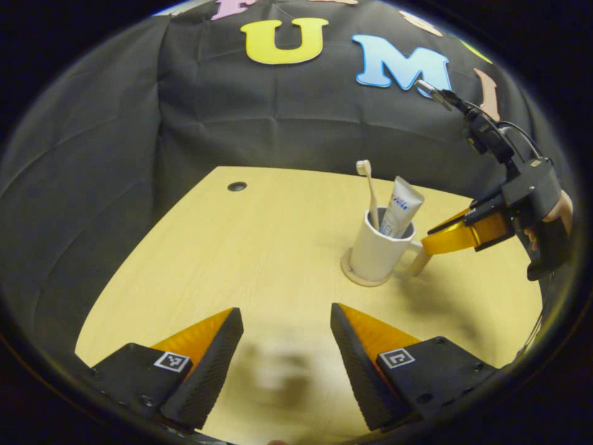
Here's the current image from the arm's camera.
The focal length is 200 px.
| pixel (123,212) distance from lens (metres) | 0.64 |
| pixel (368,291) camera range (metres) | 0.30 |
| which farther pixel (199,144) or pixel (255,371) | pixel (199,144) |
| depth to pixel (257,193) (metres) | 0.55 |
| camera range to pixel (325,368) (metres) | 0.19 |
